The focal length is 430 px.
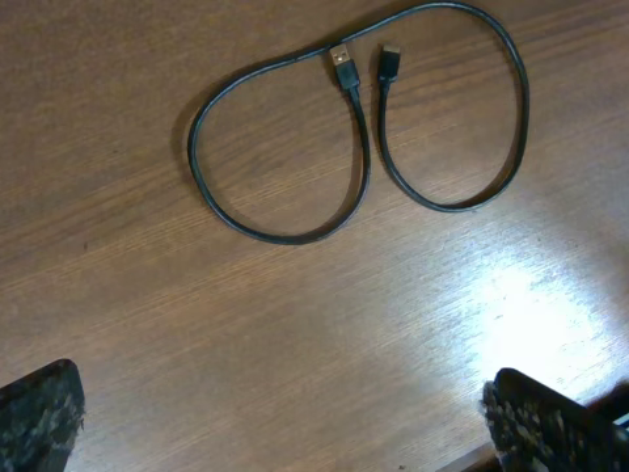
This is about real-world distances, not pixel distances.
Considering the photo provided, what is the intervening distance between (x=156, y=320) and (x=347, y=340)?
0.495 ft

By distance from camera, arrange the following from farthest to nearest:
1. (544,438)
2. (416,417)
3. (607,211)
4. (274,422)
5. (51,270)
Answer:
(607,211), (416,417), (274,422), (51,270), (544,438)

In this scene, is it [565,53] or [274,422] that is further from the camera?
[565,53]

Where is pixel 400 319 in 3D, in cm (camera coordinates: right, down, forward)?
(7.1, 6.9, 35.8)

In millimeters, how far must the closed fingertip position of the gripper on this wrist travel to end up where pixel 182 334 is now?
244

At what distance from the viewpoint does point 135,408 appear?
0.313 metres

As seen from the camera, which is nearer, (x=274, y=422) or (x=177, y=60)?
(x=177, y=60)

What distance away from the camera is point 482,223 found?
0.368m

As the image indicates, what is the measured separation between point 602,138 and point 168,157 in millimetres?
373

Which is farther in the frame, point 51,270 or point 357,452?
point 357,452

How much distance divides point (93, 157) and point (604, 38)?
43.4 cm

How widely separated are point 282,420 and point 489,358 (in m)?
0.189

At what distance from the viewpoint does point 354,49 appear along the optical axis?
32.9 centimetres

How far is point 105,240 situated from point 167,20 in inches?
6.40

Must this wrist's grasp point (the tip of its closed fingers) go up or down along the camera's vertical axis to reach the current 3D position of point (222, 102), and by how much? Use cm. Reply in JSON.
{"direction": "up", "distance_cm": 13.1}

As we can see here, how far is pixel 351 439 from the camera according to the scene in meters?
0.357

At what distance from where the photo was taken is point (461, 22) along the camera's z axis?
13.68 inches

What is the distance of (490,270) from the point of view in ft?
1.226

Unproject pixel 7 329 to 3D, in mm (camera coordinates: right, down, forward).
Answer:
(-216, 66, 287)

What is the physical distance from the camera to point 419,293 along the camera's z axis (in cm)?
36.0

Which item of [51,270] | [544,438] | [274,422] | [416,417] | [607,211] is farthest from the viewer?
[607,211]

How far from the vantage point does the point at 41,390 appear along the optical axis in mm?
76

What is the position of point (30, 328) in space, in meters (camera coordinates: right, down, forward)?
(-0.202, 0.066, 0.291)

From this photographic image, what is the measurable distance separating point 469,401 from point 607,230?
201 millimetres

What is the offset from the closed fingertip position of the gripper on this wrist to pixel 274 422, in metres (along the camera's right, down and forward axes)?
(-0.027, 0.116, 0.245)

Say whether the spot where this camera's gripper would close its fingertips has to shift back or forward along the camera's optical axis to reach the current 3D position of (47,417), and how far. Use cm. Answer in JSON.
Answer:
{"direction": "back", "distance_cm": 1.7}

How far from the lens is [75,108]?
0.286 m
